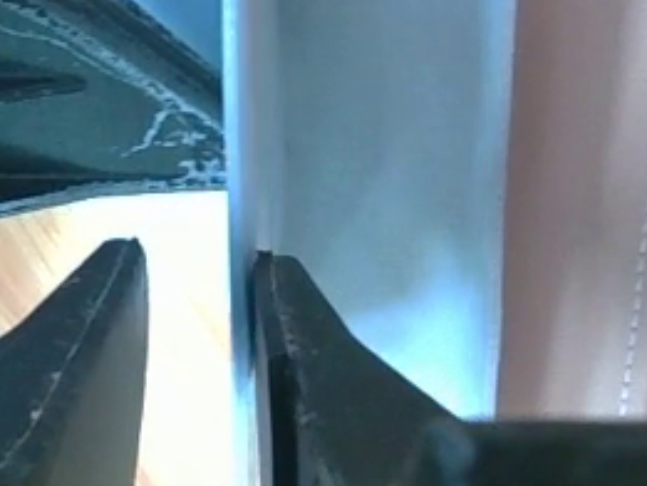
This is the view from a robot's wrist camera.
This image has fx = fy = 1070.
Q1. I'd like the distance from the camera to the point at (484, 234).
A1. 16.6 cm

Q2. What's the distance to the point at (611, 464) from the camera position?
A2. 3.5 cm

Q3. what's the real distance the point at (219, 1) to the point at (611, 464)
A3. 16.6 cm

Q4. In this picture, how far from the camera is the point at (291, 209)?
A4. 19.4 cm

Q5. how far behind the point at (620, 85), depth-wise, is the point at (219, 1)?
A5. 4.8 cm

